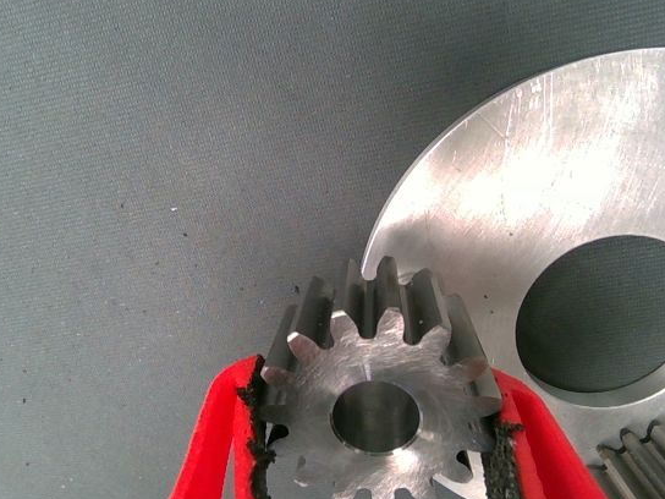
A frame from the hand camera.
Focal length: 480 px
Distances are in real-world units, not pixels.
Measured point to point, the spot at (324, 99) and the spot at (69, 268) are 8.7 cm apart.
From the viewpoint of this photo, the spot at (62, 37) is 11.7 cm away.
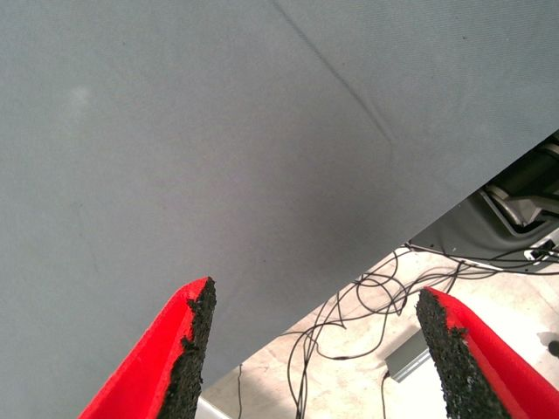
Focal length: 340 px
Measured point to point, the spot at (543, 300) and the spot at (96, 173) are 162.2 cm apart.
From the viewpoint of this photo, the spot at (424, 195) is 24.0 cm away.
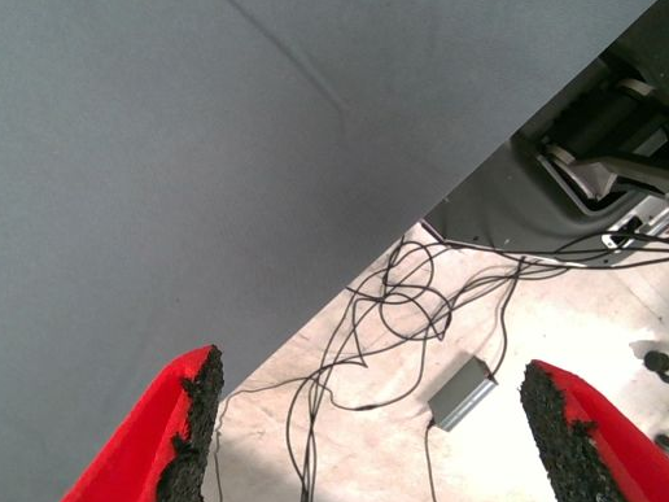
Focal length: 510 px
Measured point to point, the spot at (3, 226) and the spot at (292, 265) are 13.6 cm apart.
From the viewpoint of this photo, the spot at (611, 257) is 95.0 cm away.
